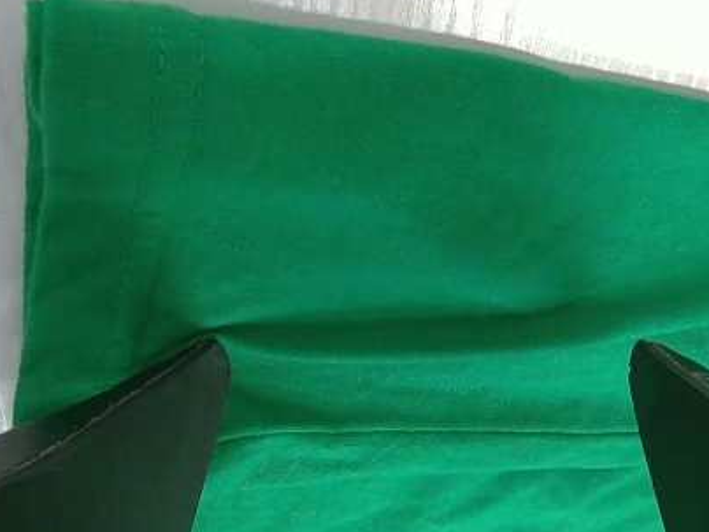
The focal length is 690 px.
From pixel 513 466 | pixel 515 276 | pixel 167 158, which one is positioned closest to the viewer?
pixel 167 158

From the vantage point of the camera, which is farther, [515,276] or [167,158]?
[515,276]

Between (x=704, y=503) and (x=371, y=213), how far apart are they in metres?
0.079

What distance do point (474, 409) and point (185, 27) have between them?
113mm

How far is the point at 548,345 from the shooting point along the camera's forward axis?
0.164m

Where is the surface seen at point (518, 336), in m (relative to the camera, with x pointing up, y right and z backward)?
(-0.017, 0.039, -0.162)

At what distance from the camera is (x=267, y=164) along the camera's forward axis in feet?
0.417

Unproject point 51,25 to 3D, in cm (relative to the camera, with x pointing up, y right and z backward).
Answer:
(3.7, -4.6, -11.0)

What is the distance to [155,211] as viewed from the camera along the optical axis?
0.130 m

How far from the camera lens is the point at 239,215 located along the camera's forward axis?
0.133 metres

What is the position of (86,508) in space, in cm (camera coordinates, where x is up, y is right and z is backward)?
(-3.2, -3.6, -9.4)

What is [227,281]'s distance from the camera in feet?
0.463

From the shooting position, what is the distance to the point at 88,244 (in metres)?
0.131

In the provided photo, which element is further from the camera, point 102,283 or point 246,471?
point 246,471

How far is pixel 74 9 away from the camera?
0.361 feet

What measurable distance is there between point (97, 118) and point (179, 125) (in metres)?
0.013

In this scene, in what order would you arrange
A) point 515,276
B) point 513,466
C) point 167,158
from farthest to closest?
1. point 513,466
2. point 515,276
3. point 167,158

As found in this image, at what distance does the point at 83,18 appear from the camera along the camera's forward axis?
0.111 meters

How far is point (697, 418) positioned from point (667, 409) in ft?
0.047

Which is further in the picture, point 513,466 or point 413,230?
point 513,466

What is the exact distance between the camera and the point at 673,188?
154mm

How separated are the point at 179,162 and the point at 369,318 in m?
0.054
